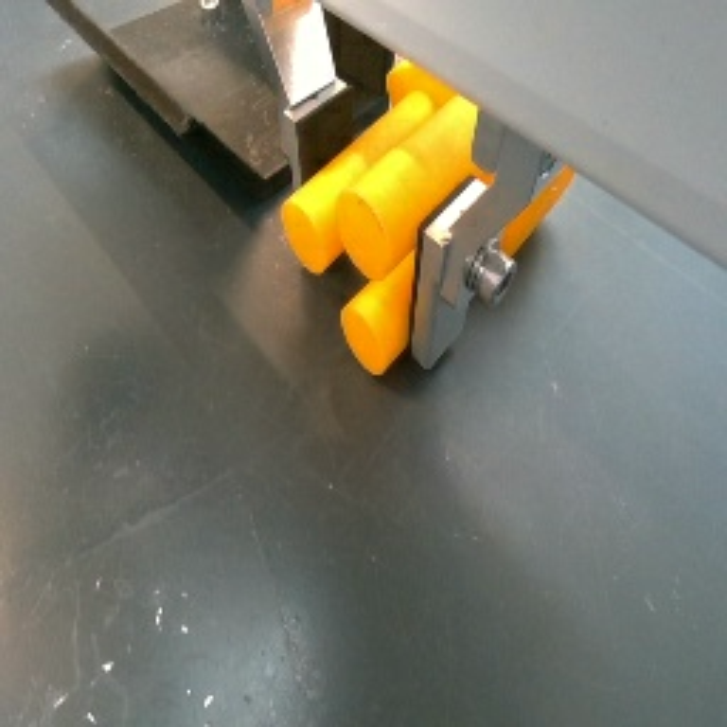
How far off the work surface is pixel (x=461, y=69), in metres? It's 0.078 metres up.
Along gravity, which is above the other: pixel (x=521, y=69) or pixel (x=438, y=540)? Pixel (x=521, y=69) is higher.
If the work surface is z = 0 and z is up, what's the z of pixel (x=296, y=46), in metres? It's 0.049 metres up.
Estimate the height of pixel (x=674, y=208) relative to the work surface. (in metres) Its height is 0.079 metres.
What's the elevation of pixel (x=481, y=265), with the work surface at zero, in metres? Its height is 0.036 metres.
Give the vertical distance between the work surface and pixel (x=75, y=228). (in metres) It's 0.000 metres up.
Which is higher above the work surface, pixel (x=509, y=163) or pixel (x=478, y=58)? It's pixel (x=478, y=58).
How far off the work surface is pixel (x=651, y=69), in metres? Its height is 0.090 metres.
